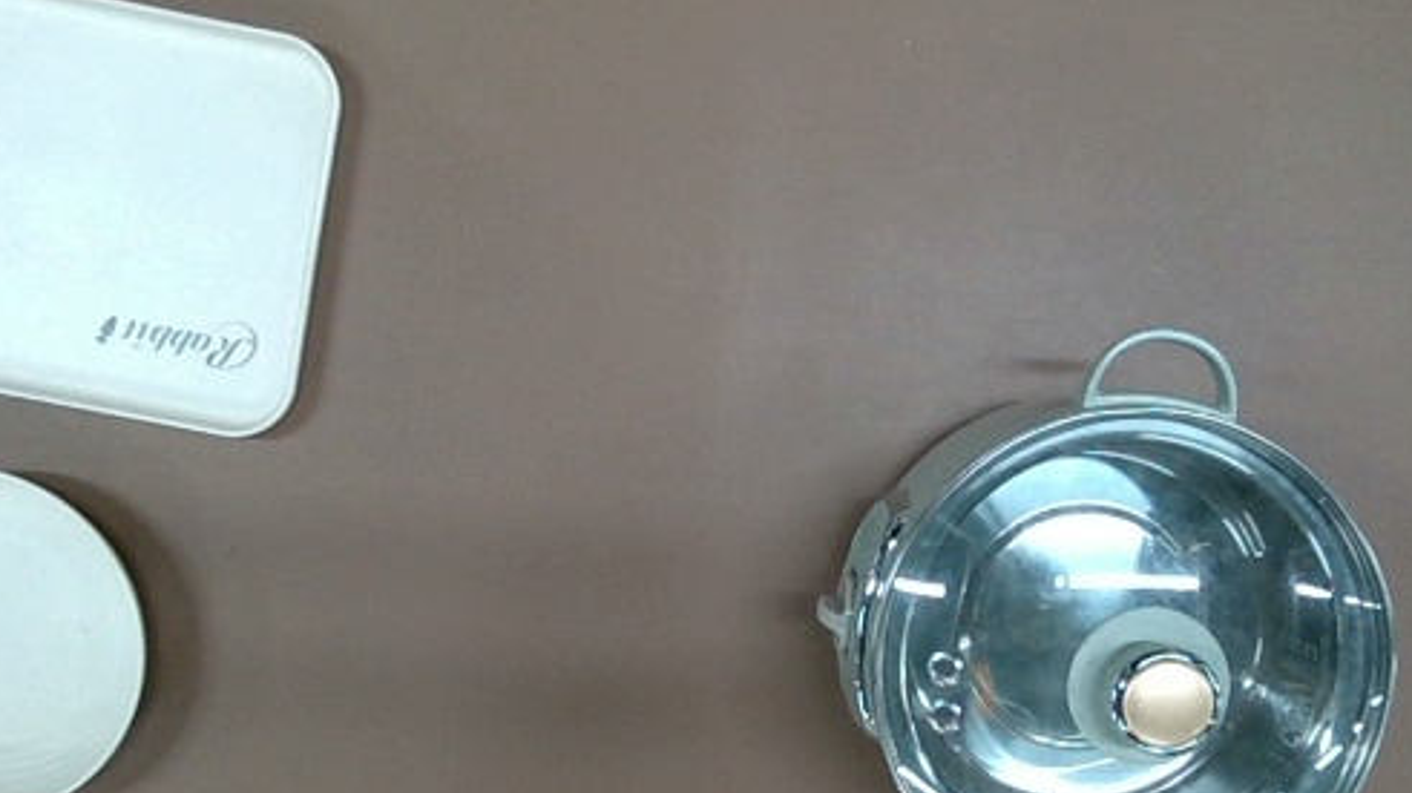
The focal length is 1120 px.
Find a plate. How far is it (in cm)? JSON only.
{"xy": [27, 622], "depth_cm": 61.6}
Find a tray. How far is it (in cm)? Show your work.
Pixel: (116, 156)
Edge pixels: (59, 404), (133, 3)
Size in the image = √((133 - 59)² + (404 - 3)²) = 408 px
Actual size ≈ 22.2 cm
Distance from the camera = focal length · actual size / size in the image = 1120 · 22.2 / 408 = 60.9 cm
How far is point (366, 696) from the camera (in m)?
0.63
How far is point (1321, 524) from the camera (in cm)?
50.6
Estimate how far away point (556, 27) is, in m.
0.60
